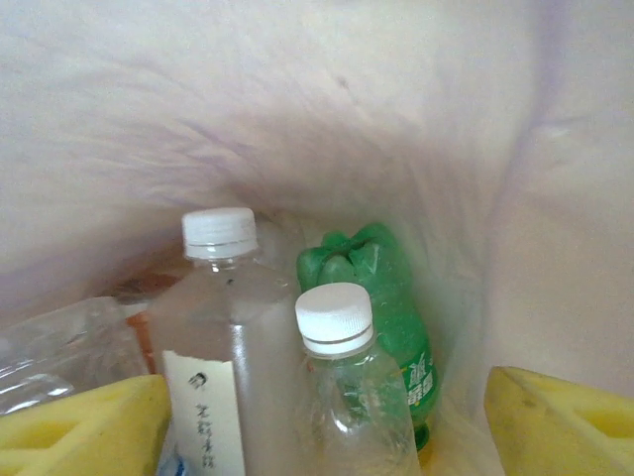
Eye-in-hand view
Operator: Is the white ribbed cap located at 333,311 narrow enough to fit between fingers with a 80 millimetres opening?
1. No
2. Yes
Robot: 2
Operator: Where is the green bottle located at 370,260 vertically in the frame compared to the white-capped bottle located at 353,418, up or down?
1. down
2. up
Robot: 2
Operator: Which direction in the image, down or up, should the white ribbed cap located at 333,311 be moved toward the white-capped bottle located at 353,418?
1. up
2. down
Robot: 2
